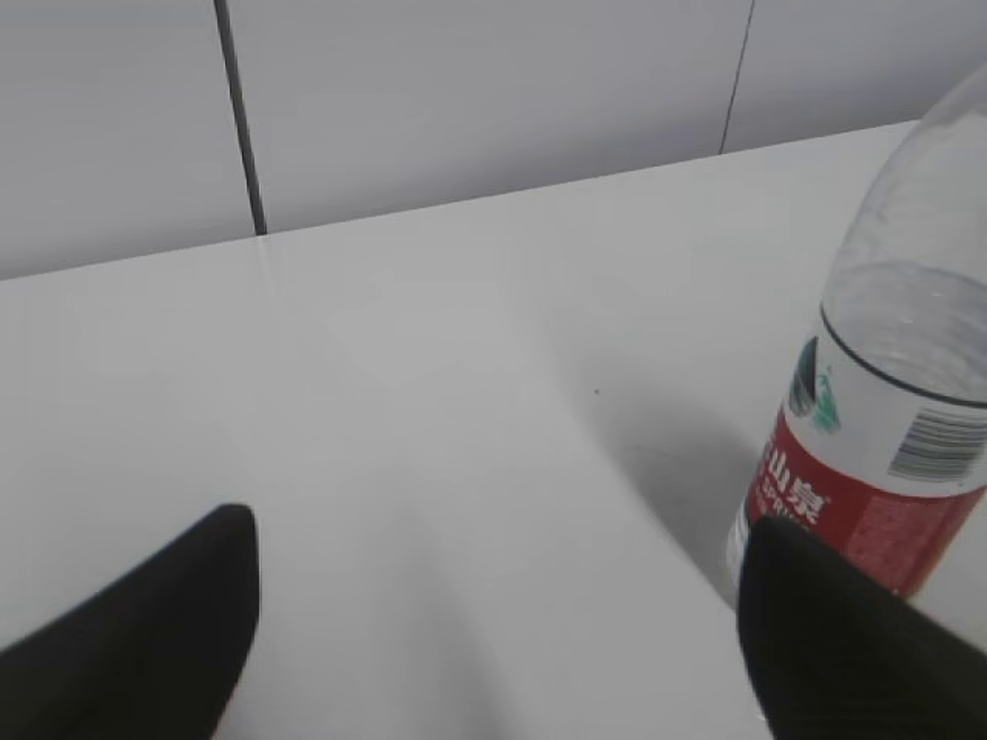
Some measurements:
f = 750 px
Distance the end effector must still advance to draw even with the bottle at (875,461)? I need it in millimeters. To be level with the bottle at (875,461), the gripper must still advance 89 mm.
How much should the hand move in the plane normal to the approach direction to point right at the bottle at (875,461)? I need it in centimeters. The in-plane displacement from the gripper axis to the bottle at (875,461) amounts to 10.3 cm to the right and 3.2 cm down.
